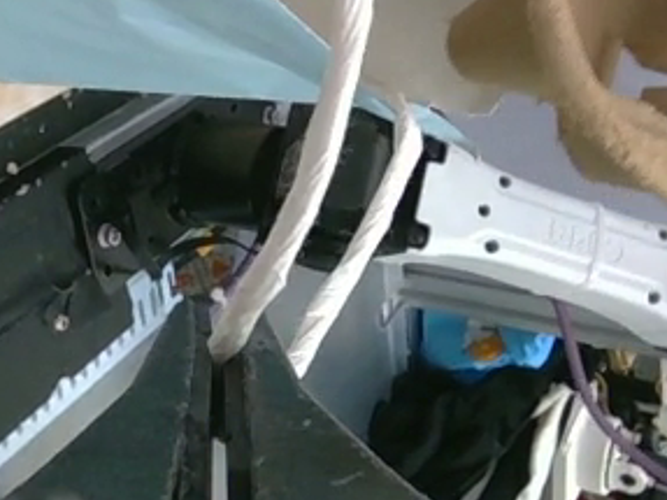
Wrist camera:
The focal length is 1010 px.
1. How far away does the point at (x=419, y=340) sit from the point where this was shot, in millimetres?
984 millimetres, roughly.
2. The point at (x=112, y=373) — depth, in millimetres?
Maybe 571 millimetres.
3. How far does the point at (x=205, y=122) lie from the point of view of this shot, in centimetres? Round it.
Around 58 centimetres.
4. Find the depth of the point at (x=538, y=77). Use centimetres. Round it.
Roughly 20 centimetres from the viewpoint.
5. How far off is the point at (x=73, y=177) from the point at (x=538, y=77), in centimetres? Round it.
36 centimetres
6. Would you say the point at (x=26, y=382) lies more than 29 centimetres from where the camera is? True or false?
True
